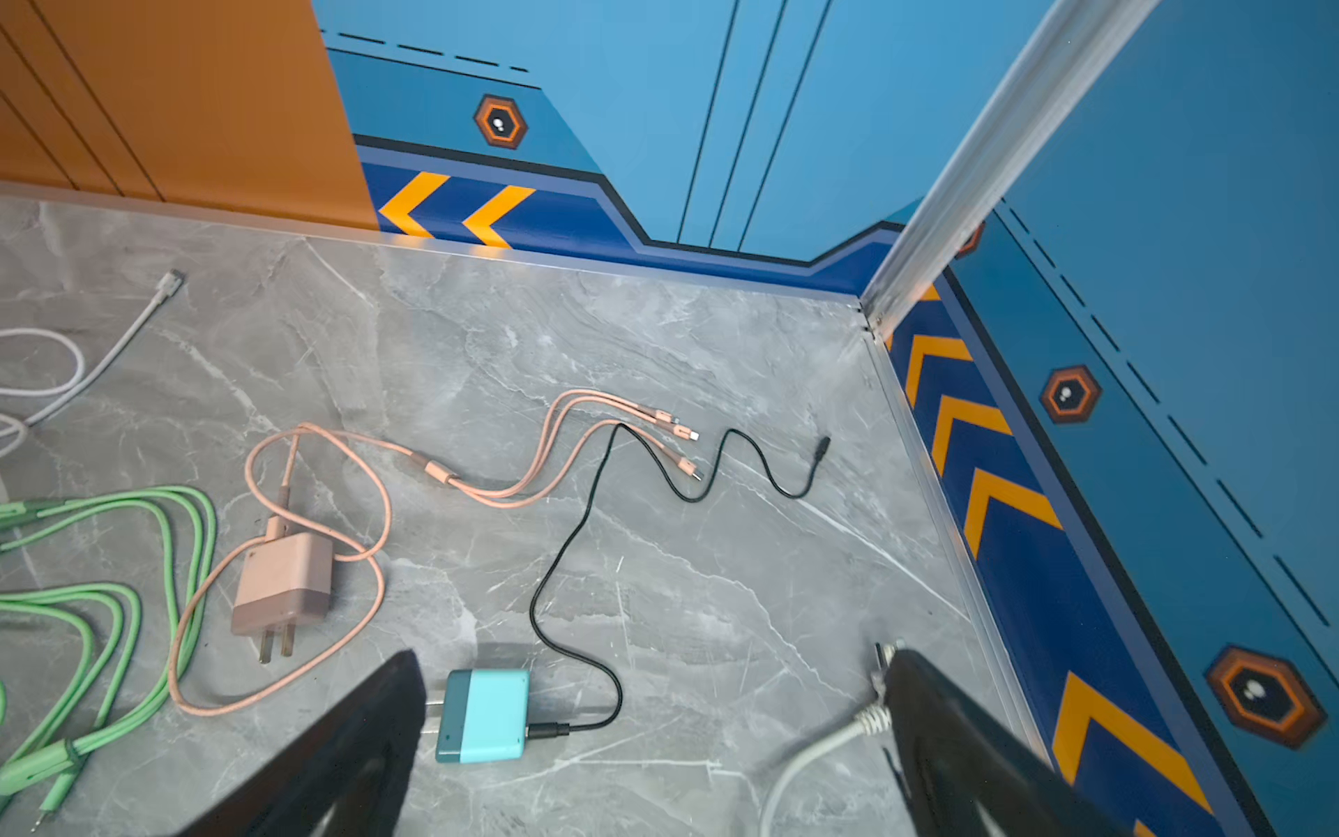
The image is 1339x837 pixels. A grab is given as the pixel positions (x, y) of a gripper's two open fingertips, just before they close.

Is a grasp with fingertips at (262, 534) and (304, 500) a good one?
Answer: Yes

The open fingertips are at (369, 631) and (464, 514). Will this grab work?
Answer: No

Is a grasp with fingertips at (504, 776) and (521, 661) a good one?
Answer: Yes

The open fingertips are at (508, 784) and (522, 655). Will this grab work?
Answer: Yes

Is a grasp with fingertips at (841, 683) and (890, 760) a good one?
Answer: Yes

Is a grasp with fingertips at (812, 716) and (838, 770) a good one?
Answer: Yes

